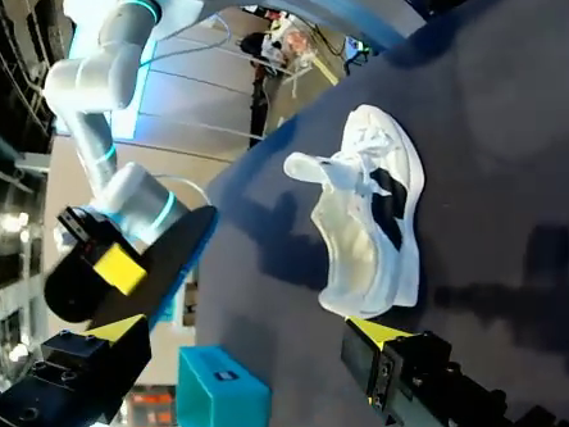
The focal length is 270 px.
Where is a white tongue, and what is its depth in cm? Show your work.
Position in the image: (301, 171)
Edges: (283, 163), (356, 179)
Size in the image = √((356 - 283)² + (179 - 163)²) = 75 px
True size ≈ 8.2 cm
Depth = focal length × true size / size in the image = 270 × 8.2 / 75 = 29.5 cm
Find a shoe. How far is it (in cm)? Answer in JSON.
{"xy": [372, 181], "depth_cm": 28.7}
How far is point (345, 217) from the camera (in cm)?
33.7
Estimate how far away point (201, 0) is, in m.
0.47
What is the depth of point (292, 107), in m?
2.10
